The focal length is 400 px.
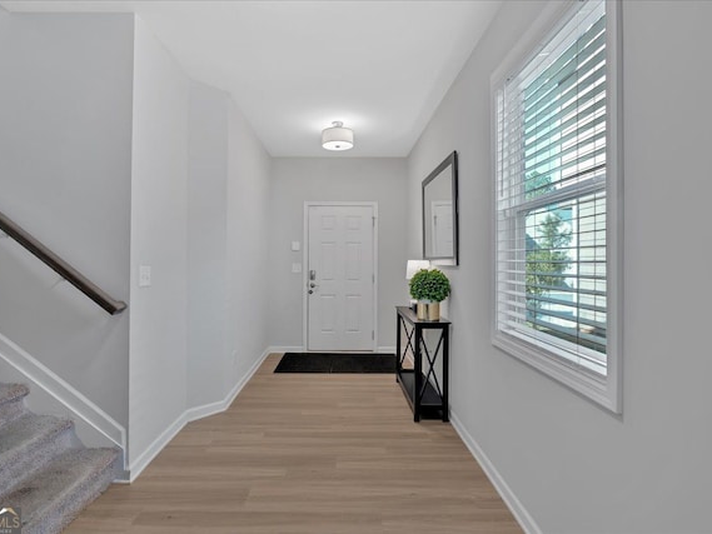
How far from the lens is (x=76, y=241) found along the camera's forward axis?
2.12 meters

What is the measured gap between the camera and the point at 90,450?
208cm

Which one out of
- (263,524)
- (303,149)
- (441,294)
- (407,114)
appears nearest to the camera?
(263,524)

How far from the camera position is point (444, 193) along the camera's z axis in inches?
126

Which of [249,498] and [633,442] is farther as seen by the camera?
[249,498]

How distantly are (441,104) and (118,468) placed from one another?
135 inches

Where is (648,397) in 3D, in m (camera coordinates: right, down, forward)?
(0.79, 0.35, 1.11)

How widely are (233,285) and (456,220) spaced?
1.89 m

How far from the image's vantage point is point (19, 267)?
2086 millimetres

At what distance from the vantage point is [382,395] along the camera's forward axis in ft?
11.7

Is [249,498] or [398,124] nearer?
[249,498]

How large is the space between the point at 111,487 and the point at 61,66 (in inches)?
90.4

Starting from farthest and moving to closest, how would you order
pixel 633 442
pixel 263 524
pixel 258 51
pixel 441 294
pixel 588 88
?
pixel 441 294
pixel 258 51
pixel 263 524
pixel 588 88
pixel 633 442

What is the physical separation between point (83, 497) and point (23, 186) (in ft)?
5.38

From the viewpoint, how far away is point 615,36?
1.22 metres

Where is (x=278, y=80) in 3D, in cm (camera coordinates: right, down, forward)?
(-59, -141, 299)

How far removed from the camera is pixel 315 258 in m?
5.14

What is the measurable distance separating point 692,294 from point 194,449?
2617 mm

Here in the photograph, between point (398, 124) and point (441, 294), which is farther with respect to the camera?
point (398, 124)

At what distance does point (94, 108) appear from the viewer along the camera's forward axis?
213 cm

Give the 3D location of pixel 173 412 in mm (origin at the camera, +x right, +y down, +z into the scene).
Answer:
(-1267, 1004, 2704)

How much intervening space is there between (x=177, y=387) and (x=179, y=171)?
1.53 meters

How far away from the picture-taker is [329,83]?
3037 mm
